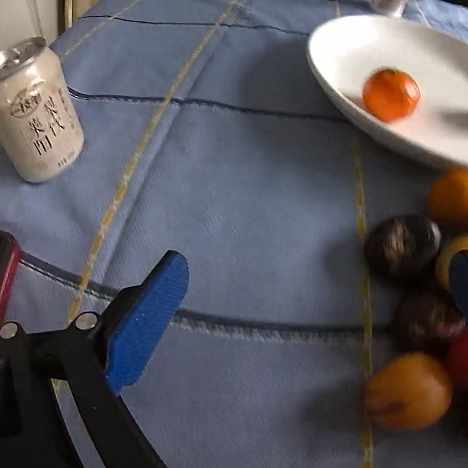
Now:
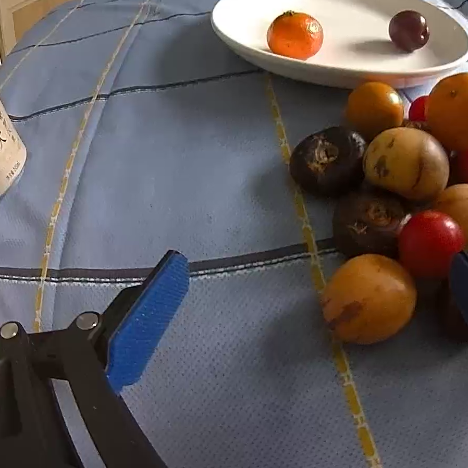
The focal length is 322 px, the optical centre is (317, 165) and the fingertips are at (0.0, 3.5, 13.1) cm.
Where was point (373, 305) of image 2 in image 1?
[415, 405]
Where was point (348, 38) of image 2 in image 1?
[438, 103]
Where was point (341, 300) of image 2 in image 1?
[388, 397]
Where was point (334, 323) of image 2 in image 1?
[374, 412]
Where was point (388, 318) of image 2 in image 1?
[422, 418]
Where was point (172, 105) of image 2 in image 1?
[251, 135]
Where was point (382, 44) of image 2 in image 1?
out of view
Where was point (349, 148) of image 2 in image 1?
[426, 242]
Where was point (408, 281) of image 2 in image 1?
[449, 387]
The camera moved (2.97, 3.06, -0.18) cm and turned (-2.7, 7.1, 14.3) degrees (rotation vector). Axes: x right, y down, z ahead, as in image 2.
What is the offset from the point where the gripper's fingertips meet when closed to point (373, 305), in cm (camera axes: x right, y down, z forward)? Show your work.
Same point in image 1: (415, 405)
Lens distortion: too large to triangulate
Depth ≈ 11.5 cm
Right of the camera ≈ 2.2 cm
Down from the camera ≈ 5.4 cm
From the fingertips = (right, down, depth) − fingertips = (2.2, 5.4, 11.5) − (0.0, 3.5, 13.1) = (2.2, 1.9, -1.6) cm
Would closing now pinch that exact spot? maybe
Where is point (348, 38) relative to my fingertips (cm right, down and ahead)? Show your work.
Same point in image 1: (438, 103)
Lens distortion: too large to triangulate
Depth ≈ 30.8 cm
Right of the camera ≈ 3.1 cm
Down from the camera ≈ -13.0 cm
From the fingertips = (right, down, depth) − fingertips = (3.1, -13.0, 30.8) − (0.0, 3.5, 13.1) = (3.1, -16.5, 17.7) cm
Would closing now pinch that exact spot? no
